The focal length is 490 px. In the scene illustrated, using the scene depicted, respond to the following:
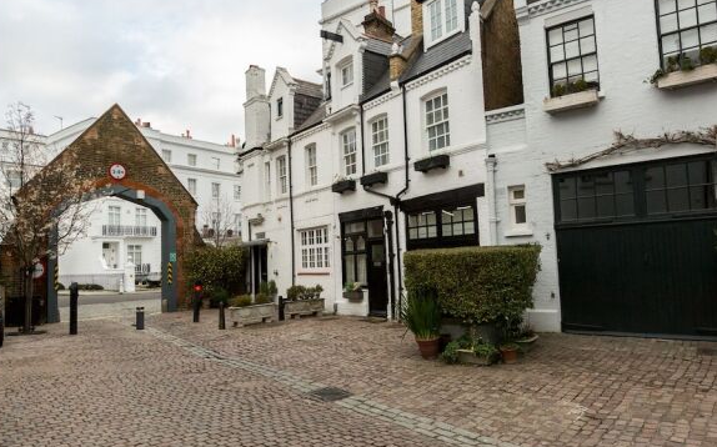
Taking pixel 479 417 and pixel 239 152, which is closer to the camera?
pixel 479 417

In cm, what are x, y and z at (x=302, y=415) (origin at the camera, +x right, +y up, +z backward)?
(-71, -244, -616)

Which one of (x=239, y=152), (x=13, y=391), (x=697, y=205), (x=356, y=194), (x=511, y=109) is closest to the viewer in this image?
(x=13, y=391)

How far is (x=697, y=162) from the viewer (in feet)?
29.7

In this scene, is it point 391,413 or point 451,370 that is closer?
point 391,413

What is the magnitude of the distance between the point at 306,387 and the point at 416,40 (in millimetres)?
11662

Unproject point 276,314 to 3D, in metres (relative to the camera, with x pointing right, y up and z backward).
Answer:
(-2.77, -3.07, -16.48)

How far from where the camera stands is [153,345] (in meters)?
11.9

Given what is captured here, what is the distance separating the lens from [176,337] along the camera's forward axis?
1310cm

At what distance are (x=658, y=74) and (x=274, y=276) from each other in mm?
15165

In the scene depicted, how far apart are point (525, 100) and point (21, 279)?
17.0 m

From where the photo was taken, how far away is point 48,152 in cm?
1795

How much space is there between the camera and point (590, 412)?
5.75m

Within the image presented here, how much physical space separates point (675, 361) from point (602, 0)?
23.9ft

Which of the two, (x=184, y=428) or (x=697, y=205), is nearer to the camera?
(x=184, y=428)

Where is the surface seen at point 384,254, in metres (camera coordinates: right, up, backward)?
(0.78, -0.94, -14.87)

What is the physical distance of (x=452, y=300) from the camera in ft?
28.1

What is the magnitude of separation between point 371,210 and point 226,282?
9.42 m

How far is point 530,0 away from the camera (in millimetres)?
11032

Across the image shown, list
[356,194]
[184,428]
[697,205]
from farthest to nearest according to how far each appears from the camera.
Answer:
[356,194] > [697,205] > [184,428]

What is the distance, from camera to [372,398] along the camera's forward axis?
6771 mm

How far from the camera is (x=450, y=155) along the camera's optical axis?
12.7m

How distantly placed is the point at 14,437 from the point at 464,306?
255 inches
